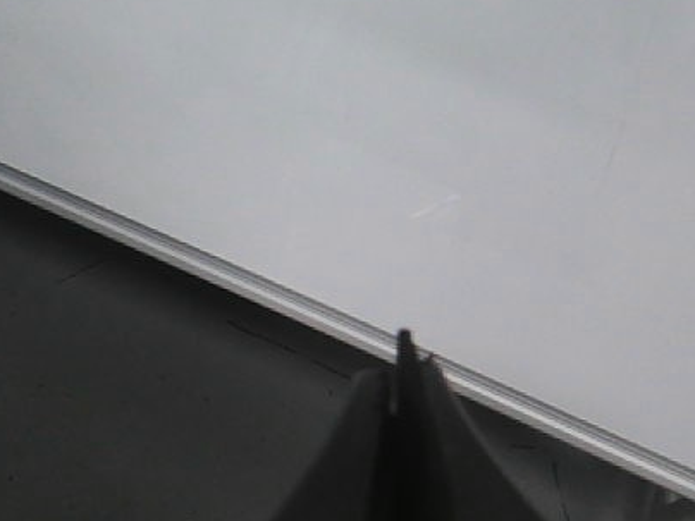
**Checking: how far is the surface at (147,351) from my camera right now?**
1190 mm

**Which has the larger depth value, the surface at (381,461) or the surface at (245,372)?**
The surface at (245,372)

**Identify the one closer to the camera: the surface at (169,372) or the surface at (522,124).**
The surface at (522,124)

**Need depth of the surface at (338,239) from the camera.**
460 mm

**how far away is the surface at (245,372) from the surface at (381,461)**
1109 mm

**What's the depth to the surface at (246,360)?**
1187 mm

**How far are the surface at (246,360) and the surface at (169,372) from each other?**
104 mm

